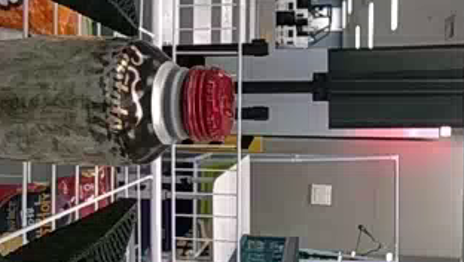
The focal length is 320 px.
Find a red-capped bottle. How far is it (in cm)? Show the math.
Pixel: (207, 103)
Edge pixels: (116, 39), (116, 164)
Span in pixels = 164 − 39 = 125 px
True span ≈ 5.8 cm
Distance = focal length × true span ÷ span in pixels = 320 × 5.8 ÷ 125 = 14.8 cm
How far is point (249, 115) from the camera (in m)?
1.578
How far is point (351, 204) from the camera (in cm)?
196.9
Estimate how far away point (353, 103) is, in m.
1.295
